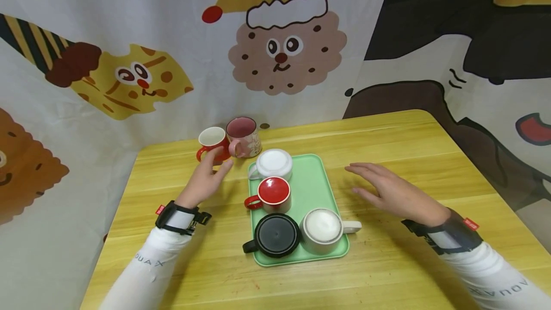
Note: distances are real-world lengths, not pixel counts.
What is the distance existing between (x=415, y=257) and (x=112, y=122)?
2.738 ft

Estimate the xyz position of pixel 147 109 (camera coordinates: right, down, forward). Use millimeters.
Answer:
(-348, -140, 562)

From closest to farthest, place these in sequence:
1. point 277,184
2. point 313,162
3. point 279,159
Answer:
point 277,184
point 279,159
point 313,162

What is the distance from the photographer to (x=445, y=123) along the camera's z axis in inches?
24.51

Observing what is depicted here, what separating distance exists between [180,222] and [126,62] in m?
0.399

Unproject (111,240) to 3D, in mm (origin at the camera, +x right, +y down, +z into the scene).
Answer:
(-415, 243, 519)

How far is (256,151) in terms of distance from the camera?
24.19 inches

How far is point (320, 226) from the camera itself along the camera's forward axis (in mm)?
382

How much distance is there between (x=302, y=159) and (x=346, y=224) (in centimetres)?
23.6

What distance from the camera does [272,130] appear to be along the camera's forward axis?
69.6 cm

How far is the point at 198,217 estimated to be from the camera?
0.421 meters

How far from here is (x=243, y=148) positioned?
0.588 meters

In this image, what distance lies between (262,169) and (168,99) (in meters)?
0.326

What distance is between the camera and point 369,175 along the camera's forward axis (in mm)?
400

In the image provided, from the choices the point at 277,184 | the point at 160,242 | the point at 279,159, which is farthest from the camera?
the point at 279,159

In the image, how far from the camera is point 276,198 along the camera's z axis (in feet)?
1.472

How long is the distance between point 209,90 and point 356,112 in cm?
47.5

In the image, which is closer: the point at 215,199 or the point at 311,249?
the point at 311,249

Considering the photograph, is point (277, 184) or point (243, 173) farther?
point (243, 173)

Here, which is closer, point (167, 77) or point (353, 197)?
point (167, 77)

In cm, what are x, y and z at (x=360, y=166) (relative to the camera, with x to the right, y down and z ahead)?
(18.6, 2.5, 42.7)

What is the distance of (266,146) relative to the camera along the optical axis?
66.3 centimetres

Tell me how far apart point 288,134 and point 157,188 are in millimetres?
454
